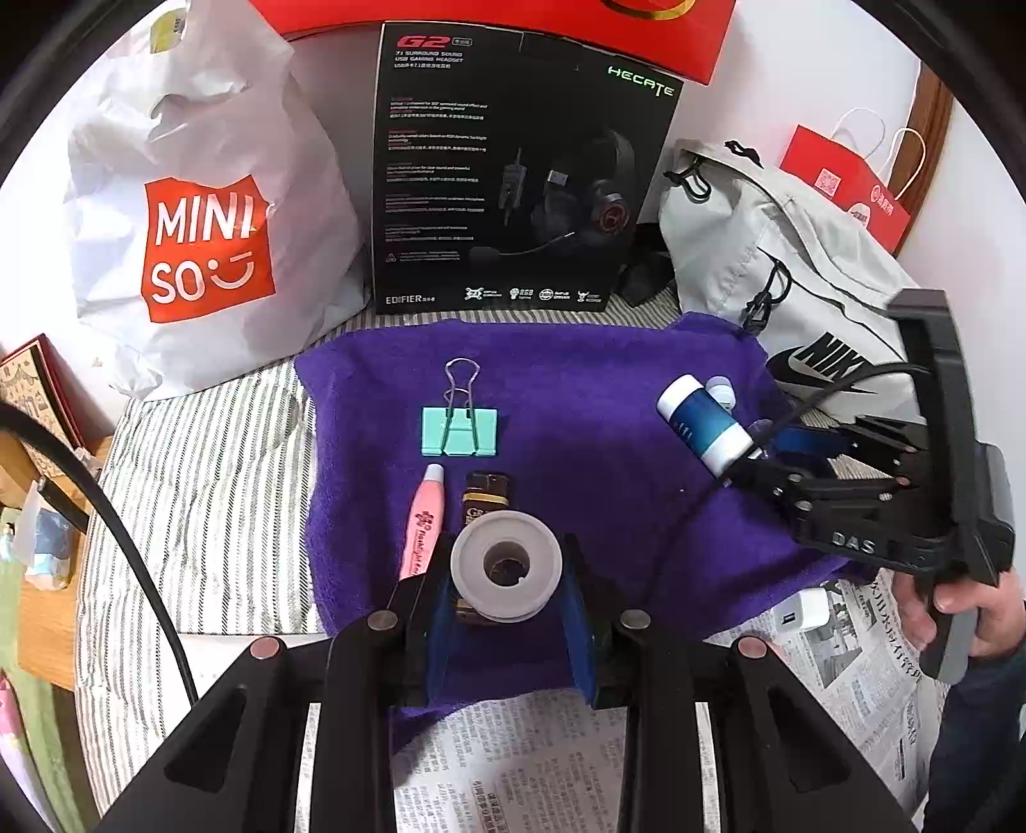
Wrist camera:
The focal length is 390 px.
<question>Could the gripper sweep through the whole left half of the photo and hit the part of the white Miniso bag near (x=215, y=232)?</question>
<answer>yes</answer>
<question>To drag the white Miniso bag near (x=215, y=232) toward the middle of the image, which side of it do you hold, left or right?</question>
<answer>right</answer>
